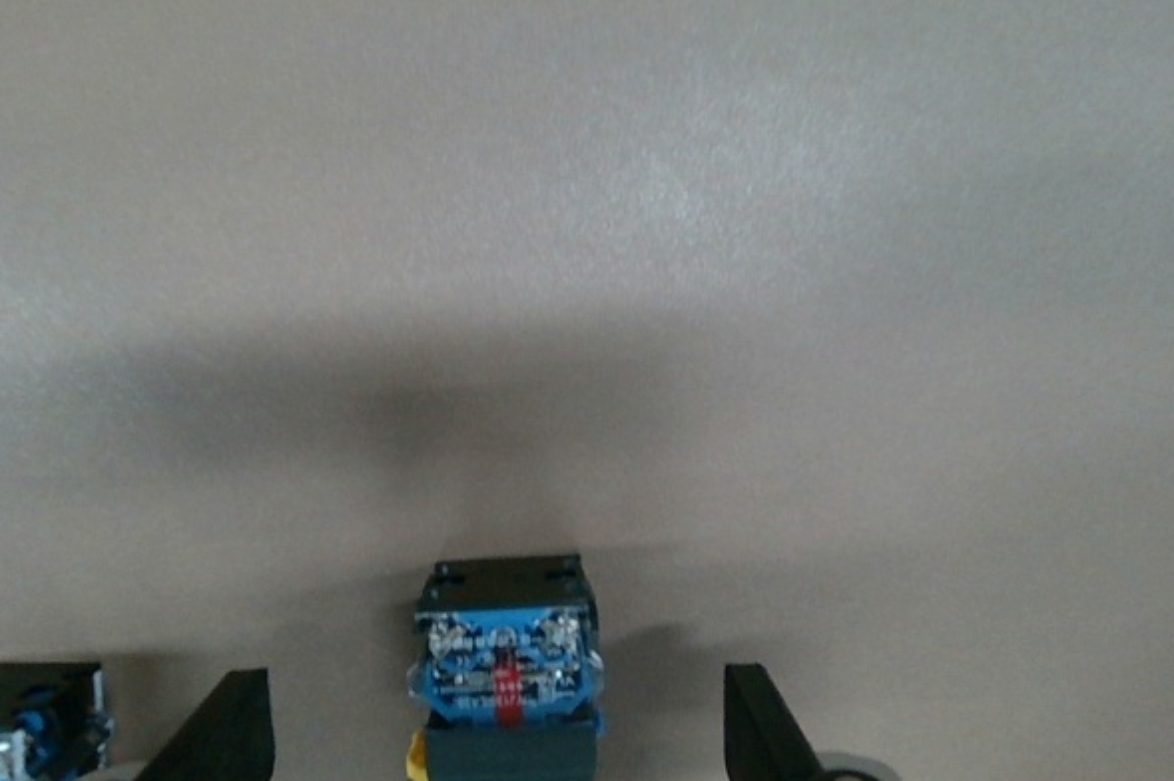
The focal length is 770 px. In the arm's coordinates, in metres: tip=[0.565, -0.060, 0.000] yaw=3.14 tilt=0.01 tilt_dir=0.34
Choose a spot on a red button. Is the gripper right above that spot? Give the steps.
Red button: pixel (507, 684)
Going straight down, the gripper lands at: (497, 680)
Error right in the picture ~ 0.003 m
Error up in the picture ~ 0.007 m
Picture right, in the arm's axes = (cos(yaw), sin(yaw)) = (cos(3.14), sin(3.14)) = (-1.000, 0.002)
Picture up, in the arm's axes = (-sin(yaw), cos(yaw)) = (-0.002, -1.000)
Move = error right * picture right + error up * picture up = 0.003 * (-1.000, 0.002) + 0.007 * (-0.002, -1.000) = (-0.003, -0.007) m
Goal = tip + move = (0.565, -0.060) + (-0.003, -0.007) = (0.562, -0.067) m
Distance to move = sqrt((-0.003)**2 + (-0.007)**2) = 0.008 m
Lined up (within 0.02 m)? 0.008 < 0.02, so yes
